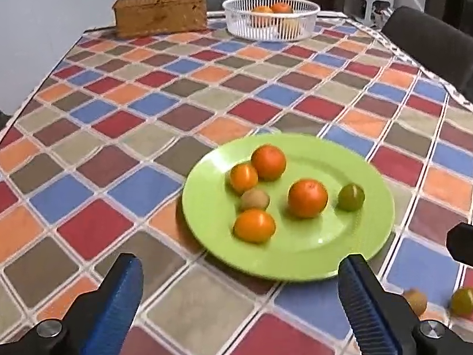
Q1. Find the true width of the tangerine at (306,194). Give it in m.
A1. 0.040 m

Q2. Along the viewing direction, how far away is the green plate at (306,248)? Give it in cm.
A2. 32.3 cm

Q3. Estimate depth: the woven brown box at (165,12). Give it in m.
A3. 0.874 m

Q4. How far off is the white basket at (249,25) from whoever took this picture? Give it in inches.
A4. 32.8 in

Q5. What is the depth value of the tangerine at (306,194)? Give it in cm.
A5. 34.0 cm

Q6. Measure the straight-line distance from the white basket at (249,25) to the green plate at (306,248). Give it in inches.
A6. 26.3 in

